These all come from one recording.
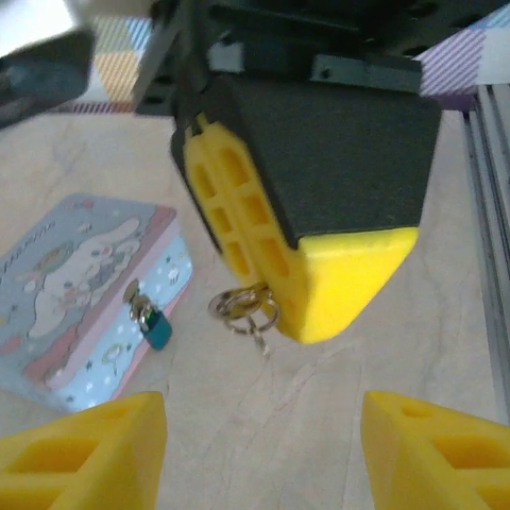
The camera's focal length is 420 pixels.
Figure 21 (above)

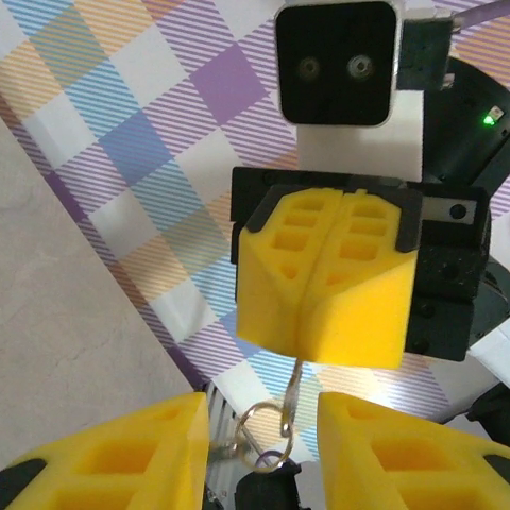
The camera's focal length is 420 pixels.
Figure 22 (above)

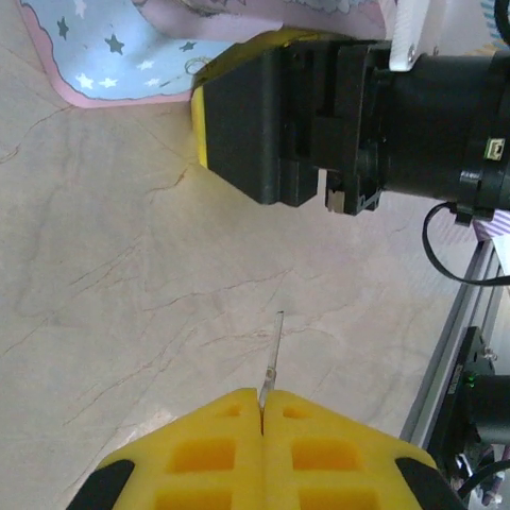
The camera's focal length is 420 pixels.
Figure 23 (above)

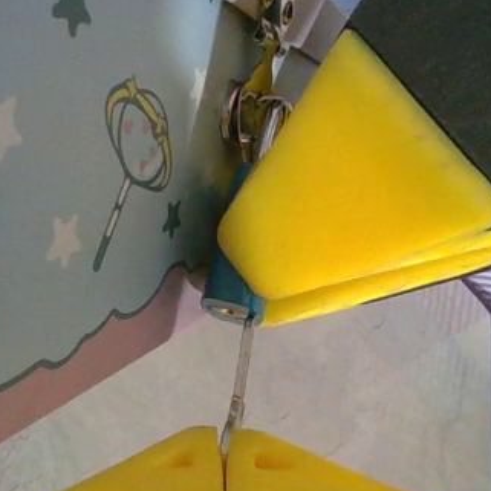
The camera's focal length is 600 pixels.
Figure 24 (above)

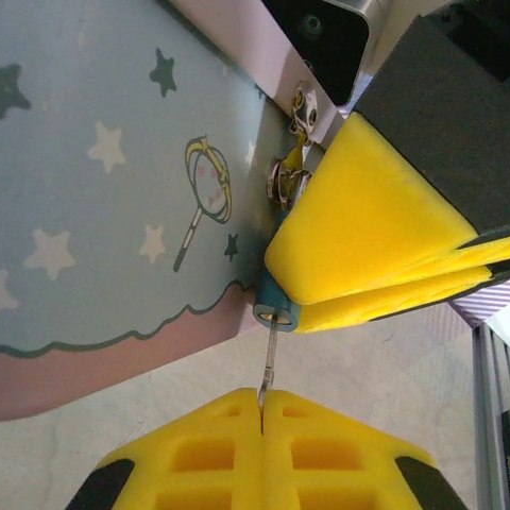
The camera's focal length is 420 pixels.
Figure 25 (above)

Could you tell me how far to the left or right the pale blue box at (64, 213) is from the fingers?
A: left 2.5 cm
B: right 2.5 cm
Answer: A: left 2.5 cm
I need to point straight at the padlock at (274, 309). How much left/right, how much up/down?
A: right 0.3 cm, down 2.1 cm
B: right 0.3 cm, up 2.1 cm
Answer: B: right 0.3 cm, up 2.1 cm
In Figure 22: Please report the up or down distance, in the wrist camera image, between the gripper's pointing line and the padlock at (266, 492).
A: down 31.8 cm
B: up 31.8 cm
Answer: A: down 31.8 cm
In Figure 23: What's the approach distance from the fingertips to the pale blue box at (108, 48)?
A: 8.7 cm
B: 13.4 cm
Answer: A: 8.7 cm
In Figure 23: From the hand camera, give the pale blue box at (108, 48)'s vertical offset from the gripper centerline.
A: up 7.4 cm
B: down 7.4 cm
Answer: A: up 7.4 cm
